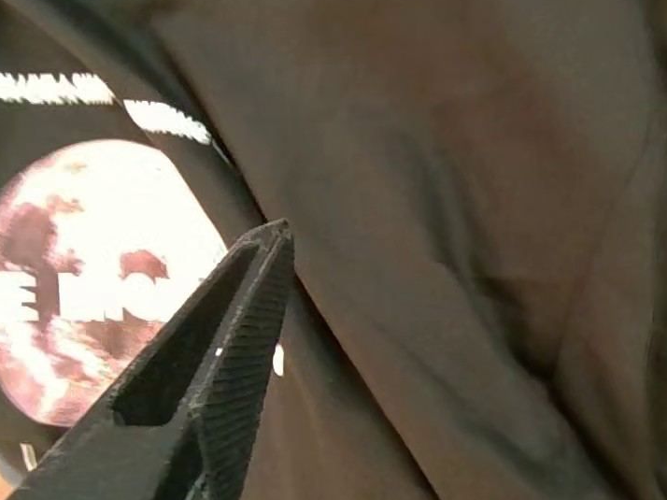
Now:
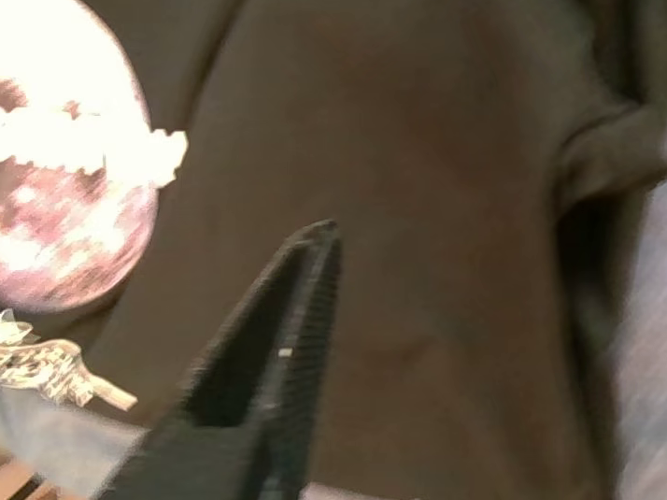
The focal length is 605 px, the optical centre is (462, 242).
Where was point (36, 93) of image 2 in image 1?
[180, 272]
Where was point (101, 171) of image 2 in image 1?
hidden
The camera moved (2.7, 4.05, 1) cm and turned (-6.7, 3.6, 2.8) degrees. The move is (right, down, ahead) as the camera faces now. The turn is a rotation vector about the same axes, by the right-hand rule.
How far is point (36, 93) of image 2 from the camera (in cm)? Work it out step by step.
In image 1: (180, 272)
Lens distortion: small
Without the rotation = (180, 272) rotated by (6.7, -3.6, -2.8) degrees = (132, 216)
Disparity in y = 216 − 93 = 123 px
Pixels from centre = 216 − 242 = -26 px
Depth = (focal length × move down − pixels from centre × move ahead) ÷ disparity = (605 × 4.05 − (-26) × 1) ÷ 123 = (2450.25 − (-26)) ÷ 123 = 2476.25 ÷ 123 = 20.1 cm
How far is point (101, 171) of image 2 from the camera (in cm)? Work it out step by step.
In image 1: hidden, so can't triangulate
Estimated depth ≈ 20.3 cm
